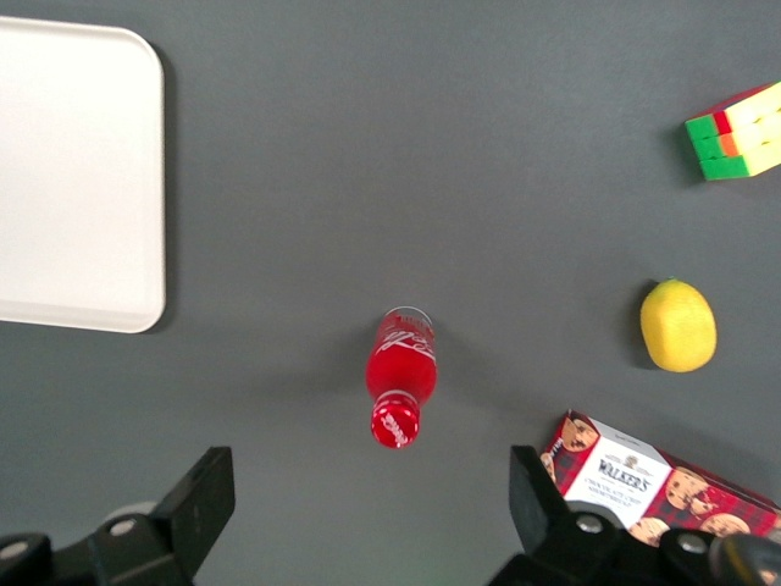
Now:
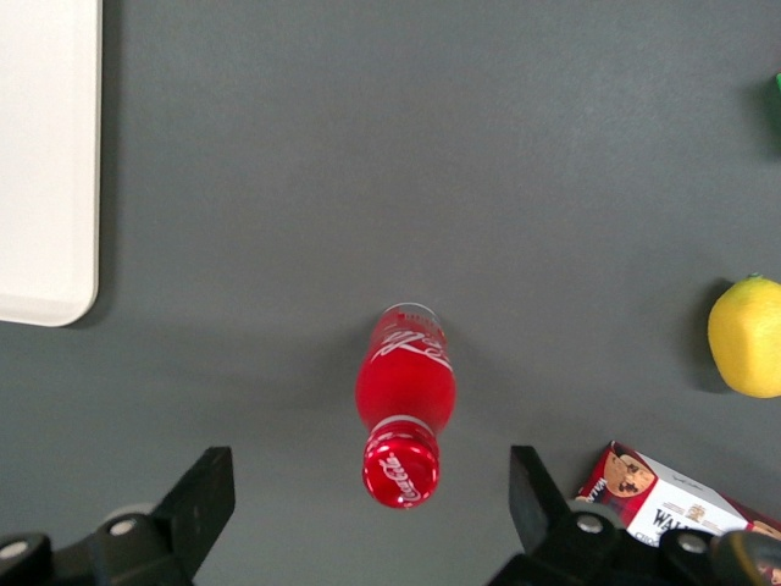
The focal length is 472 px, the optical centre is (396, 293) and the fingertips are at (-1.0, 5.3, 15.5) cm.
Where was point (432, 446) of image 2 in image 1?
[416, 410]
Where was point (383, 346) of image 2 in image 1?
[384, 343]
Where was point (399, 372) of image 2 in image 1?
[395, 362]
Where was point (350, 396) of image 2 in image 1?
[360, 378]
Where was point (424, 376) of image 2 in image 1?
[412, 364]
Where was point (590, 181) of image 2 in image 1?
[544, 206]
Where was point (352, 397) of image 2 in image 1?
[362, 378]
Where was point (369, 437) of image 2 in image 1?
[374, 404]
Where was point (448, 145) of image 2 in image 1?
[435, 180]
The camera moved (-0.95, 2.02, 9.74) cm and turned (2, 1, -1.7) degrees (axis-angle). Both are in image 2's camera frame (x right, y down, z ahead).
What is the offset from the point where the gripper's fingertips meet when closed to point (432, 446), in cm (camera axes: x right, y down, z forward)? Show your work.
Match in image 1: (416, 410)
Lens distortion: small
Corrected for the turn = (416, 410) rotated by (-2, -1, 1.7) degrees = (404, 428)
Disparity in x = 404 - 432 = -28 px
Pixels from centre = 404 - 396 = 8 px
Depth = (focal length * move right - pixels from centre * move ahead) / disparity = (472 * (-0.95) - 8 * 9.74) / (-28) = (-448.4 - 77.92) / (-28) = -526.32 / (-28) = 18.8 cm
Right of the camera = (x - centre x) * depth / focal length = (432 - 396) * 18.8 / 472 = 1.4 cm
Down from the camera = (y - centre y) * depth / focal length = (446 - 293) * 18.8 / 472 = 6.1 cm
Offset = (right, down, depth) - fingertips = (1.4, 6.1, 18.8) - (-1.0, 5.3, 15.5) = (2.4, 0.8, 3.3) cm
Between the fingers? no
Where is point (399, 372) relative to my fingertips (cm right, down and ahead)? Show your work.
Match in image 1: (395, 362)
Lens distortion: small
Corrected for the turn = (395, 362) rotated by (-2, -1, 1.7) degrees = (384, 379)
Disparity in x = 384 - 399 = -15 px
Pixels from centre = 384 - 396 = -12 px
Depth = (focal length * move right - pixels from centre * move ahead) / disparity = (472 * (-0.95) - (-12) * 9.74) / (-15) = (-448.4 - (-116.88)) / (-15) = -331.52 / (-15) = 22.1 cm
Right of the camera = (x - centre x) * depth / focal length = (399 - 396) * 22.1 / 472 = 0.1 cm
Down from the camera = (y - centre y) * depth / focal length = (372 - 293) * 22.1 / 472 = 3.7 cm
Offset = (right, down, depth) - fingertips = (0.1, 3.7, 22.1) - (-1.0, 5.3, 15.5) = (1.1, -1.6, 6.6) cm
Between the fingers? no
